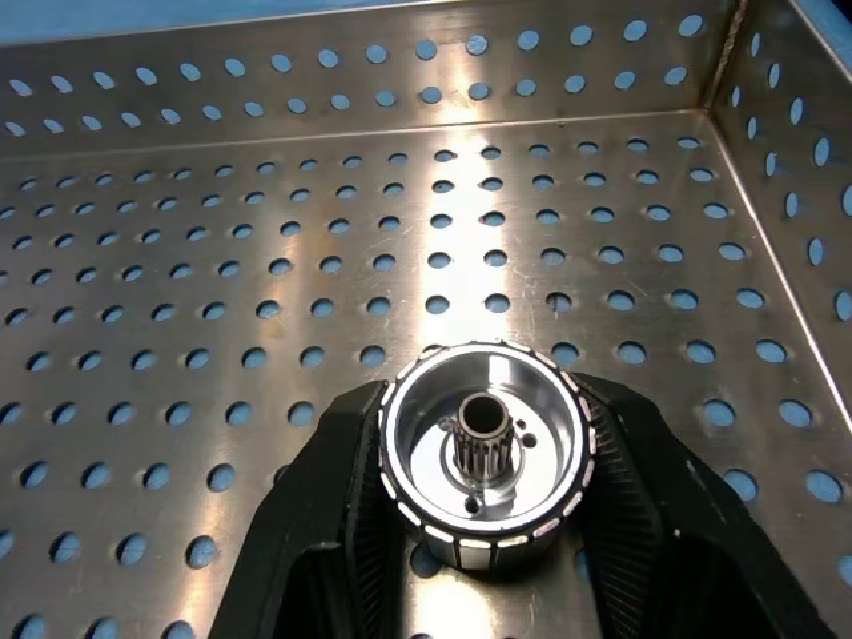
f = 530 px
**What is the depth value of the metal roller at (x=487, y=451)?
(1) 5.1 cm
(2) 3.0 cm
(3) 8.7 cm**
(3) 8.7 cm

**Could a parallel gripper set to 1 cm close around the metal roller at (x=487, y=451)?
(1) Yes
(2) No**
(2) No

